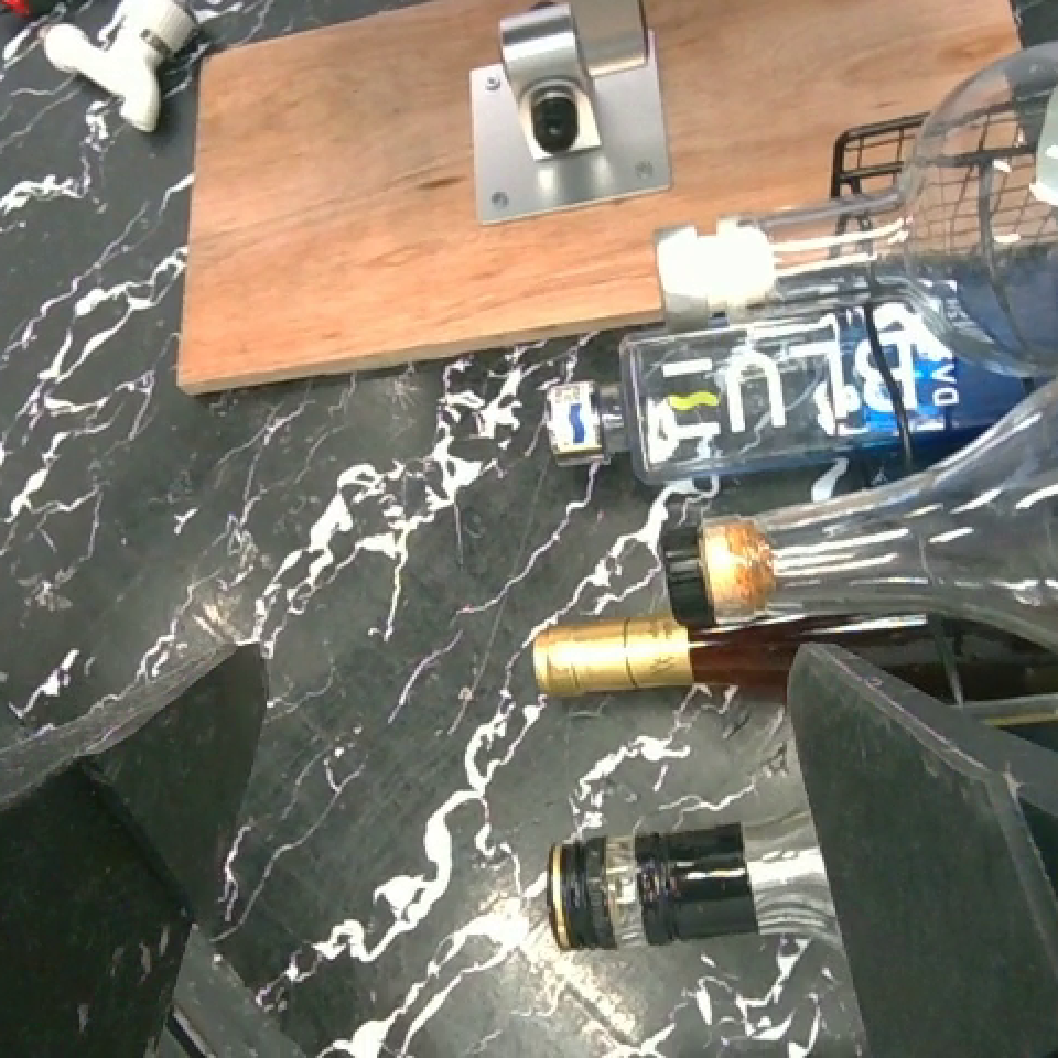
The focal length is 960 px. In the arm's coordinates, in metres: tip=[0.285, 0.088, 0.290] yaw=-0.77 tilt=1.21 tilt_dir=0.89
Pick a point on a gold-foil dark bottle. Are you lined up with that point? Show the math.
Gold-foil dark bottle: pixel (635, 655)
Spot straight below the gripper: (674, 785)
Gap right in the picture: about -0.008 m
Gap up in the picture: about 0.045 m
Picture right, in the arm's axes = (cos(yaw), sin(yaw)) = (cos(-0.77), sin(-0.77)) = (0.718, -0.696)
Picture up, in the arm's axes = (-sin(yaw), cos(yaw)) = (0.696, 0.718)
Move = gap right * picture right + gap up * picture up = -0.008 * (0.718, -0.696) + 0.045 * (0.696, 0.718) = (0.026, 0.038) m
Target = tip + move = (0.285, 0.088) + (0.026, 0.038) = (0.311, 0.126) m
Length of the move = sqrt(0.026^2 + 0.038^2) = 0.046 m
Lined up (within 0.02 m)? 0.046 >= 0.02, so no
